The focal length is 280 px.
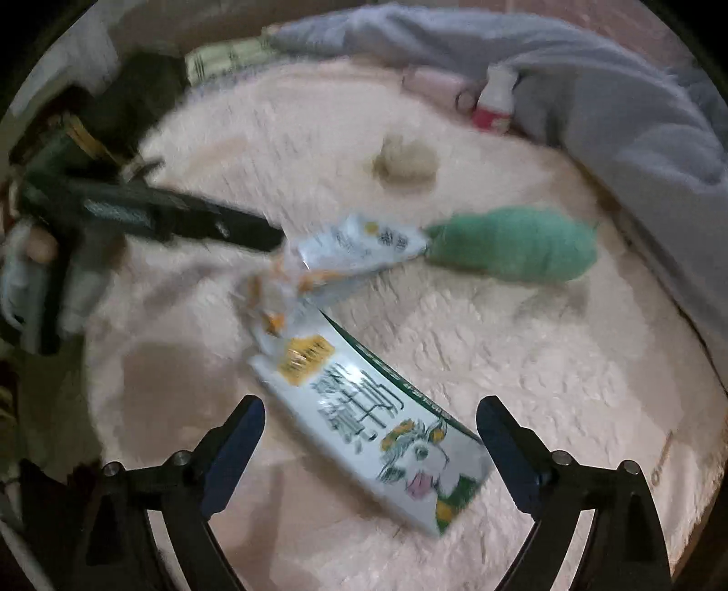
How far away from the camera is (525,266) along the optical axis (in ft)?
0.55

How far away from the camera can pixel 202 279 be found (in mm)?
190

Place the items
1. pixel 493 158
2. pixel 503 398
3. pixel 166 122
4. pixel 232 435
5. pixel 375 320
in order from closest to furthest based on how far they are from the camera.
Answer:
1. pixel 232 435
2. pixel 503 398
3. pixel 375 320
4. pixel 493 158
5. pixel 166 122

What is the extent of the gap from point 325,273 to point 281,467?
0.12m

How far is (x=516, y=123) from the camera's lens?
25.9 cm

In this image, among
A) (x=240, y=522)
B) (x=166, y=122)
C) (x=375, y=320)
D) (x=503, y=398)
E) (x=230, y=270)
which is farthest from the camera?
(x=166, y=122)

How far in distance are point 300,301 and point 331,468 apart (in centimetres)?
10.1

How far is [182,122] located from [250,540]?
26.31 inches

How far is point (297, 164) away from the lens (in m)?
0.26

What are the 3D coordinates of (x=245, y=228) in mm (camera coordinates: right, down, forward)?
(-64, -49, 133)

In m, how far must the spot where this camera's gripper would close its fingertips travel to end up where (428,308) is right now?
0.07

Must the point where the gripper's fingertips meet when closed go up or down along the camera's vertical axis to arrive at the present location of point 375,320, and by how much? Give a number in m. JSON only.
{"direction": "up", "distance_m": 0.038}

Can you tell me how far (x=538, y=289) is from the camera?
0.573ft

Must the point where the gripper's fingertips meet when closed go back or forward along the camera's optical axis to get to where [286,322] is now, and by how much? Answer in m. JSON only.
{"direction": "forward", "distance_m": 0.034}

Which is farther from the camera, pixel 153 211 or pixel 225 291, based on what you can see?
pixel 225 291

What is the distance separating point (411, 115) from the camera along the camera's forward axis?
0.29 m

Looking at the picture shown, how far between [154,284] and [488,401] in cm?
25.2

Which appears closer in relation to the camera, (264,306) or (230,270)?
(264,306)

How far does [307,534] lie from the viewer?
0.11 m

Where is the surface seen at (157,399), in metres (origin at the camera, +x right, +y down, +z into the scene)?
(-0.136, 0.050, 0.140)

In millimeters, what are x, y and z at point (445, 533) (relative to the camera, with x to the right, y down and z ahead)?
(39, 105, 106)

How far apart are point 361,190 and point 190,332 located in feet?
0.60

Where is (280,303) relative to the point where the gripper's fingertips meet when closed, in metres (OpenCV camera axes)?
(-0.056, -0.048, 0.043)

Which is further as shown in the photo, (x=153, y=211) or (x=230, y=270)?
(x=230, y=270)

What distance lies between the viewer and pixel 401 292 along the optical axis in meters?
0.18

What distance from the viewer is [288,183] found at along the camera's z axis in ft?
0.80

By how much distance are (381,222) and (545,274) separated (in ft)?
0.43
